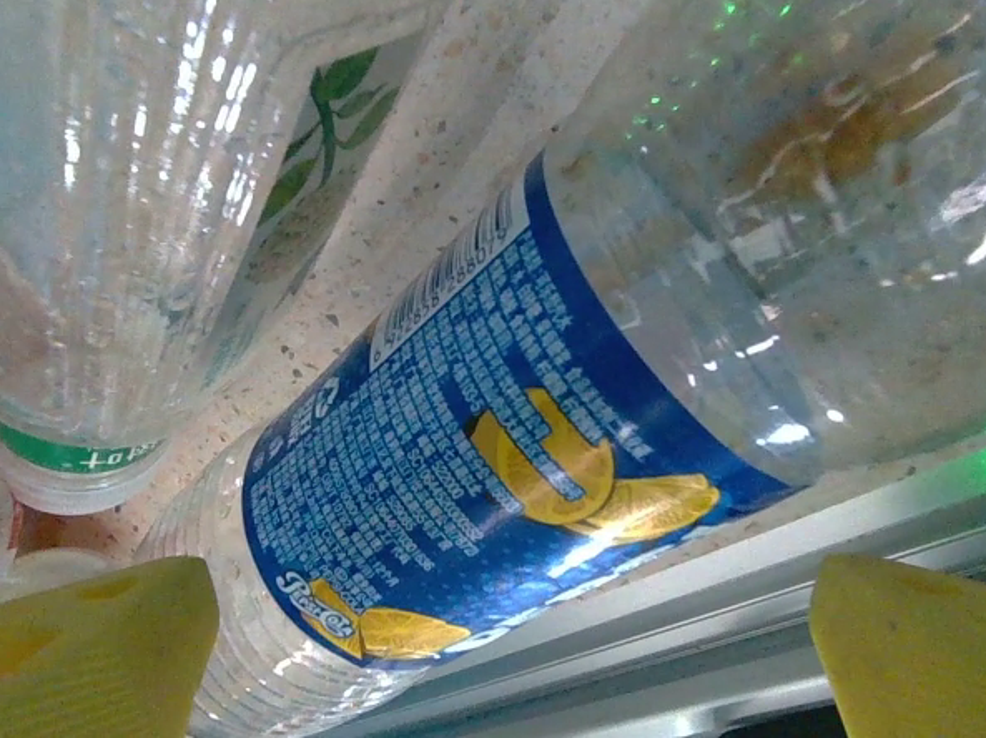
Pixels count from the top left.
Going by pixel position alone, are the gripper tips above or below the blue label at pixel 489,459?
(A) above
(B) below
B
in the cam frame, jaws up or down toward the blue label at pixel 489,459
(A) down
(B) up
B
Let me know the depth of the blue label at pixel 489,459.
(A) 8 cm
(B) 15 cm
A
